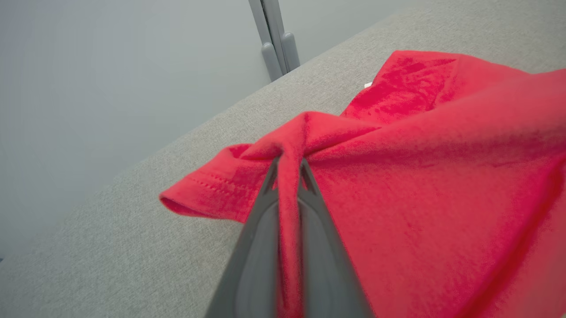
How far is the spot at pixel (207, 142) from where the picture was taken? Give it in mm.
About 265 mm.
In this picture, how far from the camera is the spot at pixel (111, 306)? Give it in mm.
About 171 mm.
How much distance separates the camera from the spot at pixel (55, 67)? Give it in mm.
About 364 mm.
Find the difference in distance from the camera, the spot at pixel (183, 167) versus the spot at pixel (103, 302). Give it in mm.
About 77 mm.
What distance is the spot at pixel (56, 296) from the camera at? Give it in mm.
About 187 mm.
